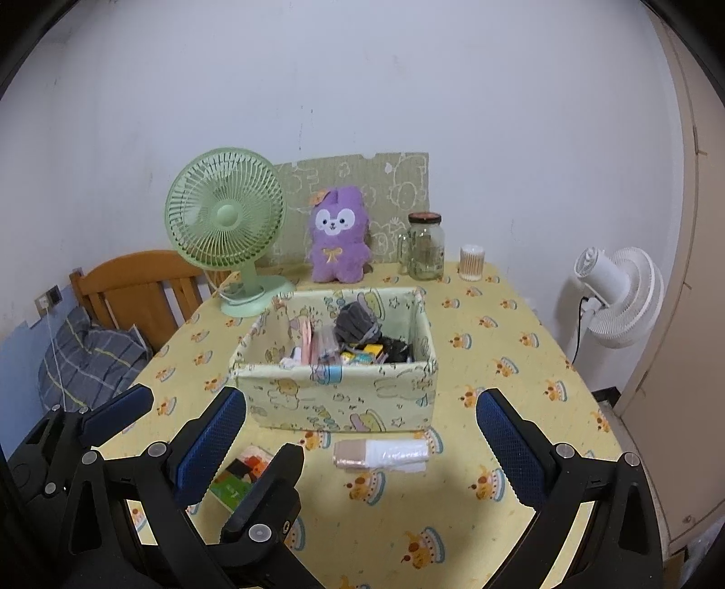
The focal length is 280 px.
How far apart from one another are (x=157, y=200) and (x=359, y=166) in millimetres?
616

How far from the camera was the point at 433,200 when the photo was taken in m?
0.625

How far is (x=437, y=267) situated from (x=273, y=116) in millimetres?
539

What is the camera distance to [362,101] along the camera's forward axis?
20.20 inches

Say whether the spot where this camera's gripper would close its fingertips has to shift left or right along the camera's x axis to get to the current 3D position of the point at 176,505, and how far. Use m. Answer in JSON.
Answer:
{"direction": "left", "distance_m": 0.048}

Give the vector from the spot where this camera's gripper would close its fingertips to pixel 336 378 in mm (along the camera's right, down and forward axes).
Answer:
(-21, 22, 105)

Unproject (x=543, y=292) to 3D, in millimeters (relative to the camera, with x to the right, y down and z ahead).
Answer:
(554, -55, 715)

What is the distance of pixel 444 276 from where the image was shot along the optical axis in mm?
617

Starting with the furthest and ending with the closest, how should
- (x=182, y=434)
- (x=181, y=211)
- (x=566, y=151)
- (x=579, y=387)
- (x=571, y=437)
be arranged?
(x=566, y=151) > (x=181, y=211) > (x=579, y=387) > (x=571, y=437) > (x=182, y=434)

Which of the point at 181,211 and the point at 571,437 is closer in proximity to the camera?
the point at 571,437

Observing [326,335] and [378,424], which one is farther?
[326,335]

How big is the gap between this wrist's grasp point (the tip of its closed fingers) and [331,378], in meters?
0.111

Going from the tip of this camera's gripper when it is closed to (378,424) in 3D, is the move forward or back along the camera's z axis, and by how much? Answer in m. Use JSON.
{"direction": "forward", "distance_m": 0.138}

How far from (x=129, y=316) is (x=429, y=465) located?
1161 mm

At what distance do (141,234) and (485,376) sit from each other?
3.341 ft

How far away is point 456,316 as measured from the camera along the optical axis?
0.464 meters

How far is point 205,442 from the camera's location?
74 mm

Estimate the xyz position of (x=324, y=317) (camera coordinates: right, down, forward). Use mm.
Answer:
(-49, 9, 376)

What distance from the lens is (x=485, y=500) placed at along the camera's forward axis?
0.192 m

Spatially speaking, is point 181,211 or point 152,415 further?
point 181,211

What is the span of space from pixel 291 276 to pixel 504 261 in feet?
1.857

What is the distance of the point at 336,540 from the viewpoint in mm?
177

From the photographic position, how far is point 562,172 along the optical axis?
537 mm

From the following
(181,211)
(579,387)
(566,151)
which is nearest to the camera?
(579,387)

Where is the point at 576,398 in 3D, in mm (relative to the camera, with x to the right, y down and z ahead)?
(279, 114, 268)

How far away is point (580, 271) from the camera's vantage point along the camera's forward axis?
536 millimetres

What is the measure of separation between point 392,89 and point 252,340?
24.06 inches
